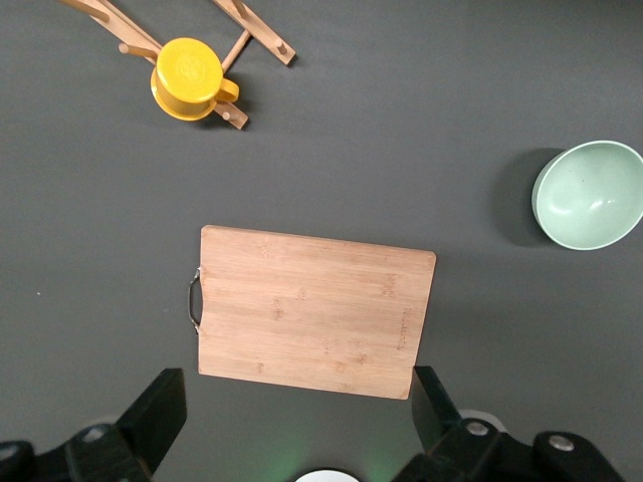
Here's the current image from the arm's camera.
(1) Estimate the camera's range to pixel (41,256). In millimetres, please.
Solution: 582 mm.
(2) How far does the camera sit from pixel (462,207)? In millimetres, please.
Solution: 535 mm.
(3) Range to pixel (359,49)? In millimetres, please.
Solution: 489 mm.
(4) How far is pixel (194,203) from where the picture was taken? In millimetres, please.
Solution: 550 mm.
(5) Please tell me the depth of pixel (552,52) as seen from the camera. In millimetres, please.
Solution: 480 mm.
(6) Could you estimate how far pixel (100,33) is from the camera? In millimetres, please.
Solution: 498 mm.
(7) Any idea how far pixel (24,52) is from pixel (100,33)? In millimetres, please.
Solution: 108 mm.
